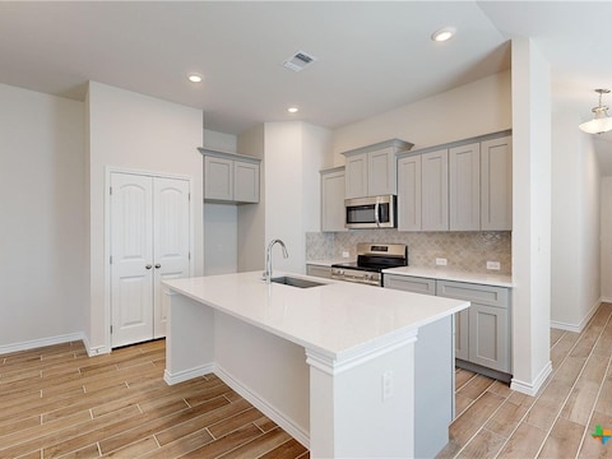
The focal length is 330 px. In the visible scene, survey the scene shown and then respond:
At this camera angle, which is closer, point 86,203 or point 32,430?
point 32,430

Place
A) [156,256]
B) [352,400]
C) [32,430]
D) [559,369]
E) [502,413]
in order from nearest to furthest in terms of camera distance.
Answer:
[352,400], [32,430], [502,413], [559,369], [156,256]

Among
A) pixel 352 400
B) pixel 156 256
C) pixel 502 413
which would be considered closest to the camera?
pixel 352 400

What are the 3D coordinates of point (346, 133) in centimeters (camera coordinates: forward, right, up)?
(508, 60, 148)

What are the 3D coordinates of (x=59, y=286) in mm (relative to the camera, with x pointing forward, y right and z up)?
(3645, -2923, -670)

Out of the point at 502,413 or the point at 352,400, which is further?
the point at 502,413

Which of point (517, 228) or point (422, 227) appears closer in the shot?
point (517, 228)

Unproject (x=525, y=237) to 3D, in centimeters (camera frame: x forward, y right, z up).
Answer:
(277, 176, -7)

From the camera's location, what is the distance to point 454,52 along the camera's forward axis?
9.93 feet

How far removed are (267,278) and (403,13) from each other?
2.27 metres

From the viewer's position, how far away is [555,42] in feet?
8.89

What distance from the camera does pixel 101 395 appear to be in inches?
97.8

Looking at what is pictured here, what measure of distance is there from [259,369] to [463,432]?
1.40m

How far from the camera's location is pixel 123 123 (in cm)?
353

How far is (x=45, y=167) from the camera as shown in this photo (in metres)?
3.56

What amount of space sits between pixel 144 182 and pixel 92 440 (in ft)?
8.63

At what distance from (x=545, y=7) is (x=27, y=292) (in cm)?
534

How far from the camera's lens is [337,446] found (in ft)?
4.22

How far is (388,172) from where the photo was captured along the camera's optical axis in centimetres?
407

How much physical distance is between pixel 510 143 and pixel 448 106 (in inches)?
41.5

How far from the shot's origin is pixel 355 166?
4443mm

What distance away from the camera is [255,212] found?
4.92 metres

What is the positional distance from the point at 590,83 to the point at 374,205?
7.69ft
